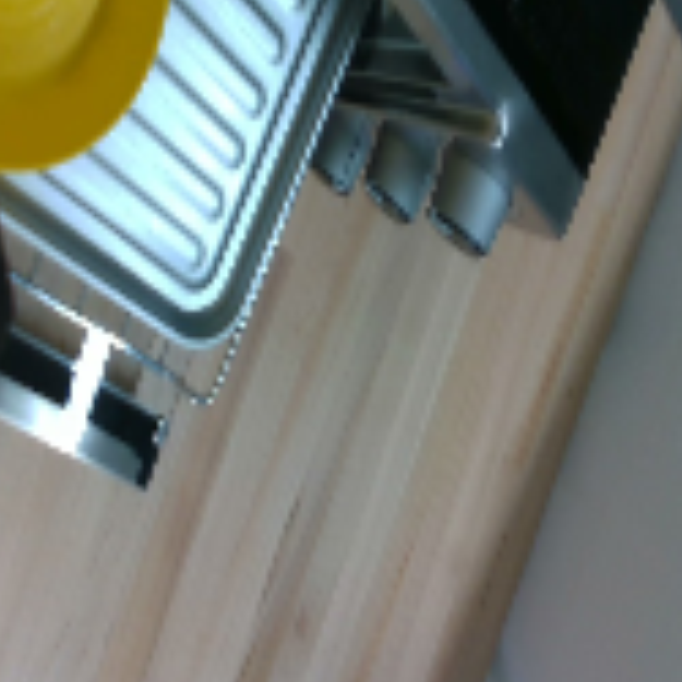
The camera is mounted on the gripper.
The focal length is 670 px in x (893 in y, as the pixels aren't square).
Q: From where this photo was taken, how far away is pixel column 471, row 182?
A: Its depth is about 0.299 meters.
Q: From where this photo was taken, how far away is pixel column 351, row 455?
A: Its depth is about 0.523 meters.
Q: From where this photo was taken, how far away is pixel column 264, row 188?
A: Its depth is about 0.346 meters.
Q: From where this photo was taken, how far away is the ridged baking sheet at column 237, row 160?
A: Its depth is about 0.338 meters.
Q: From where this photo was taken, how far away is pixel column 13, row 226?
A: Its depth is about 0.291 meters.
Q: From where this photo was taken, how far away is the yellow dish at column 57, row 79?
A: Its depth is about 0.292 meters.
